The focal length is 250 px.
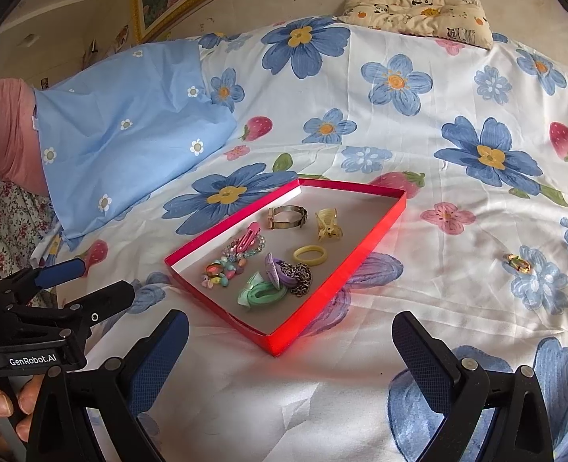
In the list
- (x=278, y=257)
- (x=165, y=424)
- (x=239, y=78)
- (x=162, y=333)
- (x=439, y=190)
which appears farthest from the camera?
(x=239, y=78)

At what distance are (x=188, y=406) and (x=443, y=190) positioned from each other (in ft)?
1.43

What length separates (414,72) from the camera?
17.72 inches

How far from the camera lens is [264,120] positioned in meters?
0.71

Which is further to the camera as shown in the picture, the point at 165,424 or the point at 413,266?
the point at 413,266

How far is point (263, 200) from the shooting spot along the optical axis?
1.334 ft

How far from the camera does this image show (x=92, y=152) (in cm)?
54.8

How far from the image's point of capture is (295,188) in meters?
0.45

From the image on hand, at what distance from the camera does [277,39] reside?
1.866 ft

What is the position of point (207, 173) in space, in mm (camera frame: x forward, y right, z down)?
(613, -204, -153)

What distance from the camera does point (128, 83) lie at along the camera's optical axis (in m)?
0.61

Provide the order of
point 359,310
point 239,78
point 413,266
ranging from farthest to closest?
1. point 239,78
2. point 413,266
3. point 359,310

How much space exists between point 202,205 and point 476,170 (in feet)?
1.89

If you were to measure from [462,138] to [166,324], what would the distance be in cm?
65.1

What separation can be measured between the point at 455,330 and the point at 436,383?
0.394 feet

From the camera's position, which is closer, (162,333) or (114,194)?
(162,333)

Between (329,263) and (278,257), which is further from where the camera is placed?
(278,257)

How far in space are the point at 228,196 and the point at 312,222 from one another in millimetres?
215

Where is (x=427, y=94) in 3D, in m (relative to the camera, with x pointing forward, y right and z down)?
(0.454, 0.351, -0.341)

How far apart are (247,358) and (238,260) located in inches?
5.90

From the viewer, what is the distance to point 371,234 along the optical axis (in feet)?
0.81

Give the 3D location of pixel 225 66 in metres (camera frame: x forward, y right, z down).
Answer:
(0.696, -0.208, -0.577)

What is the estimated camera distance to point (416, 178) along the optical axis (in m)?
0.39
